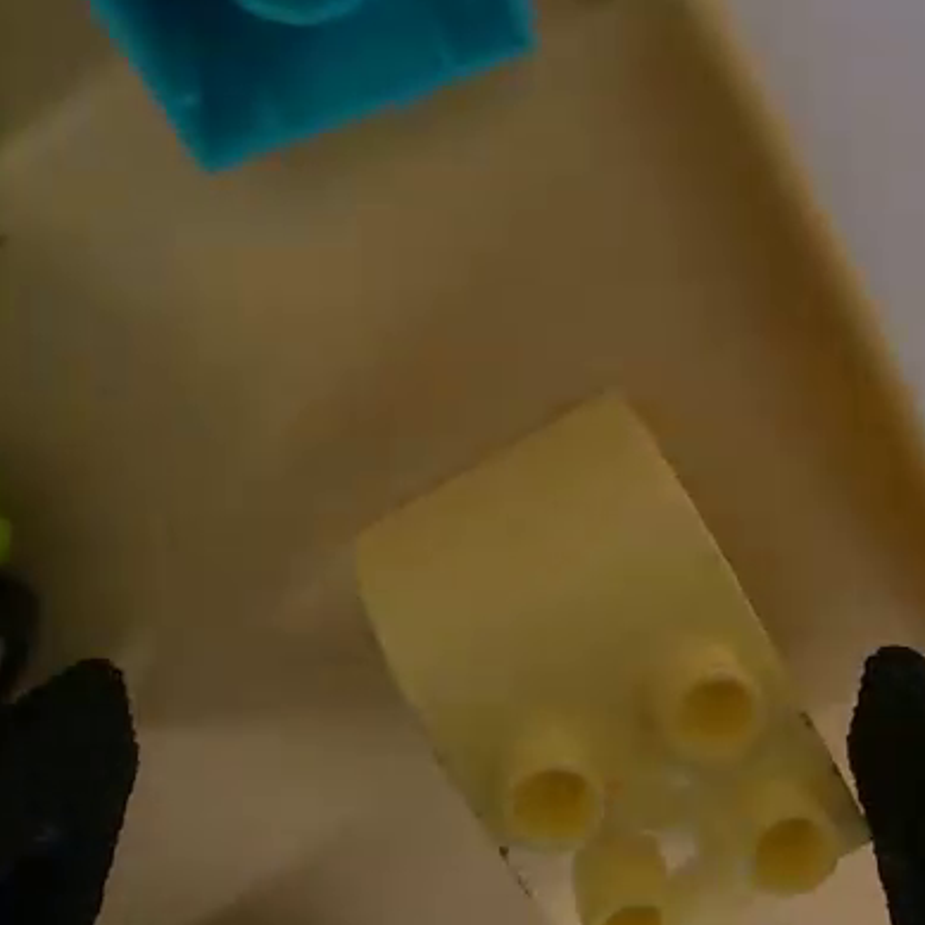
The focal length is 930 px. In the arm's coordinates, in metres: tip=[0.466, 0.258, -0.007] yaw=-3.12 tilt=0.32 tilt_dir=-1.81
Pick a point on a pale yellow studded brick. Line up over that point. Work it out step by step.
Pale yellow studded brick: at (540, 567)
Where the gripper would land: (495, 707)
Error right in the picture ≈ 0.004 m
Error up in the picture ≈ 0.015 m
Picture right, in the arm's axes = (cos(yaw), sin(yaw)) = (cos(-3.12), sin(-3.12)) = (-1.000, -0.022)
Picture up, in the arm's axes = (-sin(yaw), cos(yaw)) = (0.022, -1.000)
Move = error right × picture right + error up × picture up = 0.004 × (-1.000, -0.022) + 0.015 × (0.022, -1.000) = (-0.004, -0.015) m
Goal = tip + move = (0.466, 0.258) + (-0.004, -0.015) = (0.462, 0.243) m
Distance to move = √((-0.004)² + (-0.015)²) = 0.016 m
Lined up to begin with (within 0.02 m)? 0.016 < 0.02, so yes
